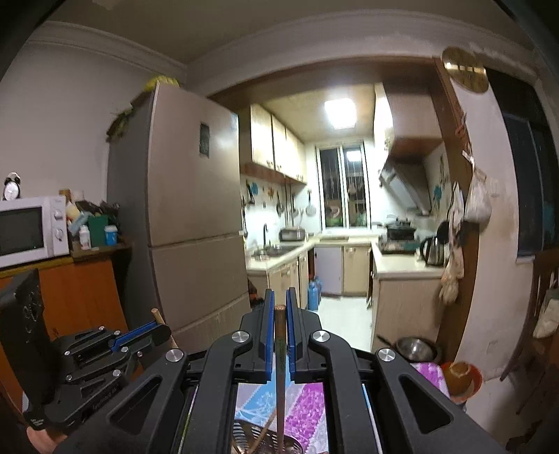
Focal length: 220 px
Say whether the spot at (143, 271) is located less than 1100 millimetres from the camera that shot this. Answer yes or no.
yes
The spot at (150, 327) closer than 300 millimetres to the lens? Answer yes or no.
yes
Give me the depth of the spot at (351, 147). Use a full sentence.
The spot at (351, 147) lies at roughly 3027 millimetres from the camera.
distance from camera to the spot at (168, 192)? Use a full sentence.
The z-distance from the camera to the spot at (168, 192) is 739 millimetres.
please estimate depth for the spot at (144, 269)
Use a full sentence.
The distance from the camera to the spot at (144, 269) is 734 millimetres.
Which has the lower depth value, the spot at (112, 153) or the spot at (437, 219)? Use a full sentence.
Between the spot at (112, 153) and the spot at (437, 219), the one closer to the camera is the spot at (112, 153).
How much is the distance from the spot at (437, 219) to the spot at (143, 271)? Use a full sentence.
Measured point to point, the spot at (437, 219) and the spot at (143, 271) are 1993 millimetres apart.
What distance separates the spot at (150, 327) from the spot at (351, 147)? Use a full sentence.
The Euclidean distance from the spot at (150, 327) to the spot at (351, 147) measures 3477 millimetres.
